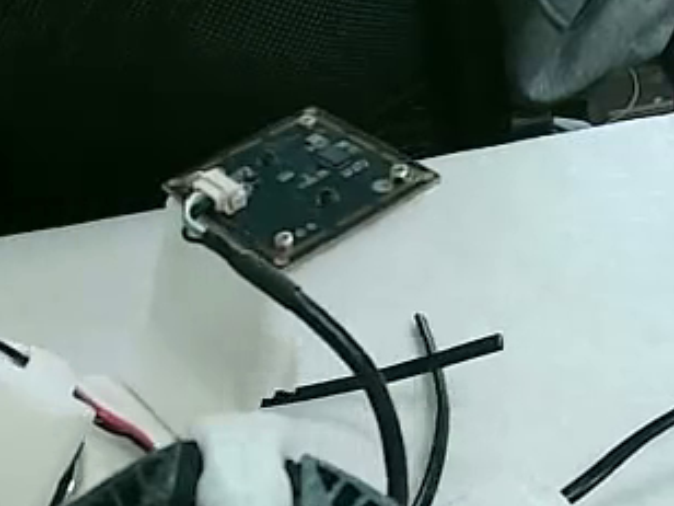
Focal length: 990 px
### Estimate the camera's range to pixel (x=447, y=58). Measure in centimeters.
about 59.6 centimeters

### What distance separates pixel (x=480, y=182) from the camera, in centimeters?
about 45.1 centimeters

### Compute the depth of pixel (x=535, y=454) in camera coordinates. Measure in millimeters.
about 316 millimeters

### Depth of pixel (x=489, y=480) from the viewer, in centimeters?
about 29.4 centimeters

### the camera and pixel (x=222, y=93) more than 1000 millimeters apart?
no

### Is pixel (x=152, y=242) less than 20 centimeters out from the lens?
no

